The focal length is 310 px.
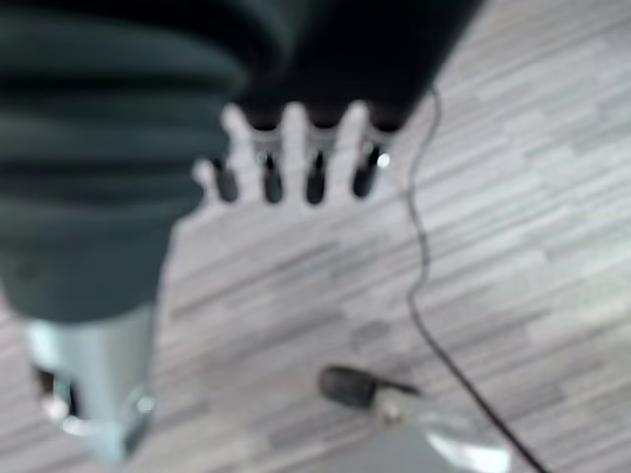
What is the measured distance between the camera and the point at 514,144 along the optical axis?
0.584m

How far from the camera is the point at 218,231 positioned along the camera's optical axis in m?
0.626

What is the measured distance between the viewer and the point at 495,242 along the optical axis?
0.577 metres

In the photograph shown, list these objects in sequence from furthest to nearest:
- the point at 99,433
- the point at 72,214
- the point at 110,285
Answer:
1. the point at 99,433
2. the point at 110,285
3. the point at 72,214

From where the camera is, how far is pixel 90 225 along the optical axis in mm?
89

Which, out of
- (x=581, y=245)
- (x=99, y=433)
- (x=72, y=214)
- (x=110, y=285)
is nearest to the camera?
(x=72, y=214)

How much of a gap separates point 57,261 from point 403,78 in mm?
120

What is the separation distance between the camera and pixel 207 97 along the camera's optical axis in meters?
0.065

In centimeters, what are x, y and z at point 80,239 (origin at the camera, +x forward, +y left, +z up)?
(9.5, 6.7, 0.4)

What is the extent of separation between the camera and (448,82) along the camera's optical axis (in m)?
0.604

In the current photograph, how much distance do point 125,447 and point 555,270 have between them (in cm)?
68.3

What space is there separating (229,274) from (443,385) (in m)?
0.450

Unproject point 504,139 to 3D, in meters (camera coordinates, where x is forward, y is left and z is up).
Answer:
(0.587, -0.382, 0.211)

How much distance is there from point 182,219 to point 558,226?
686 mm

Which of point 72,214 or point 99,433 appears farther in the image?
point 99,433

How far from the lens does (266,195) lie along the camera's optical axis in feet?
0.670

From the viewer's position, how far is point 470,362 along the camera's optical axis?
566 millimetres

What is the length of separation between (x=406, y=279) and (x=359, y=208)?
163 mm

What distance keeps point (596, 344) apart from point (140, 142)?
0.755 m

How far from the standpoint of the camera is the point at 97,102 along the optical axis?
0.231ft

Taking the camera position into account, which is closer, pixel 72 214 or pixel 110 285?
pixel 72 214

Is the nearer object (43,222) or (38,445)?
(43,222)

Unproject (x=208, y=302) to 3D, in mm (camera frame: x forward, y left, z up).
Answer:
(614, 182, -100)
